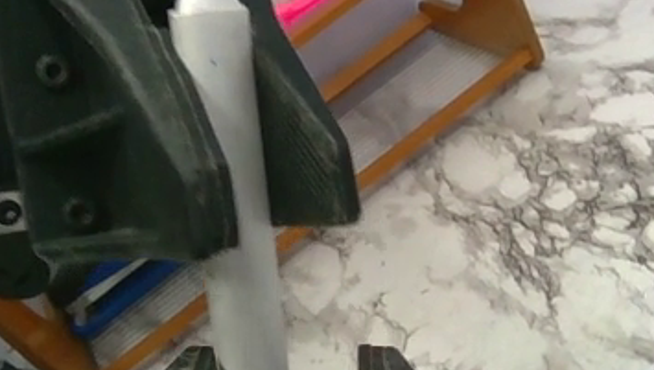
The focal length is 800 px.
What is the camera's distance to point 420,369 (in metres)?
0.513

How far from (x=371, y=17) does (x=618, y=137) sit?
1.062 ft

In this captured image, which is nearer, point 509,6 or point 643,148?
point 643,148

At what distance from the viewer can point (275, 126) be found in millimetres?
125

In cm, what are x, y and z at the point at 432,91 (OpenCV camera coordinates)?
(9.8, -8.6, 75.7)

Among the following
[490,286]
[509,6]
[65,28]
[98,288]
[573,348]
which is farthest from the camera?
[98,288]

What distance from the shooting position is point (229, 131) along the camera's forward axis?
126mm

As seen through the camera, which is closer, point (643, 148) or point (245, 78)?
point (245, 78)

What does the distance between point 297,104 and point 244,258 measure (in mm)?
28

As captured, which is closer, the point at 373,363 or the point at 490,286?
the point at 373,363

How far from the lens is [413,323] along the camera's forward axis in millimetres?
551

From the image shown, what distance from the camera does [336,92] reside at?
0.806 meters

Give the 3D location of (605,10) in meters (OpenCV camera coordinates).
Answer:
(0.249, -0.155, 0.731)

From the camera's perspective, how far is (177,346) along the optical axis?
0.661 m

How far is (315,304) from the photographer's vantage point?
0.616 m

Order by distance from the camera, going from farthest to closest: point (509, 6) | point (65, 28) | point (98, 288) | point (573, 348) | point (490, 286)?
point (98, 288)
point (509, 6)
point (490, 286)
point (573, 348)
point (65, 28)

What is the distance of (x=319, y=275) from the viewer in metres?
0.642

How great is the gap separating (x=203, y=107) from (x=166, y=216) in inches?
0.69

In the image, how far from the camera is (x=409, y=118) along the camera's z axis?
0.738 metres

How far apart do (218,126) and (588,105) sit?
56.1 centimetres

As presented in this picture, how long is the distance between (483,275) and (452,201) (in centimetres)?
9.3

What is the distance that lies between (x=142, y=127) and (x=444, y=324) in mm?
440

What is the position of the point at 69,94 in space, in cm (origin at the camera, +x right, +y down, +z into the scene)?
(-5.2, -1.8, 16.3)
